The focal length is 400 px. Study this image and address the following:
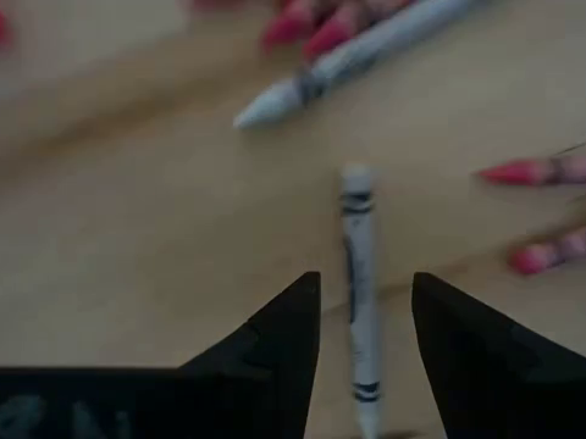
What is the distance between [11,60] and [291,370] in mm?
115

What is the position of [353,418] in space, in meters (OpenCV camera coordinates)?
(0.021, 0.069, 0.133)

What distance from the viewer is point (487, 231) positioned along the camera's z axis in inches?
4.77

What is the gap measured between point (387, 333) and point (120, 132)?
0.102m

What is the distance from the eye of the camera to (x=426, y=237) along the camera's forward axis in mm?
122

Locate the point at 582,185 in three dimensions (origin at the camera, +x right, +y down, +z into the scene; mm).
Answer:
(93, -11, 117)

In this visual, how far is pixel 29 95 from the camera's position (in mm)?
118

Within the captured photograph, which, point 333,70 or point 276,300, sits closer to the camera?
point 276,300

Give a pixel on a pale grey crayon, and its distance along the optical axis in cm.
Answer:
(359, 293), 12.4 cm

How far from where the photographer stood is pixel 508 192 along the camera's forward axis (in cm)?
11.9

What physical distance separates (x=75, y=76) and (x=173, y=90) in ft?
0.089

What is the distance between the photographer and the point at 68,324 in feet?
0.424

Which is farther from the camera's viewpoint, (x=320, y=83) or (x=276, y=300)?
(x=320, y=83)

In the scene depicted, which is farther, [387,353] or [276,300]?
[387,353]

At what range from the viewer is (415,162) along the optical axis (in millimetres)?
118

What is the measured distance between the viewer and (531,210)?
120 mm

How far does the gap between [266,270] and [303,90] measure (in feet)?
0.179

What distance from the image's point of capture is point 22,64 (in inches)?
4.58
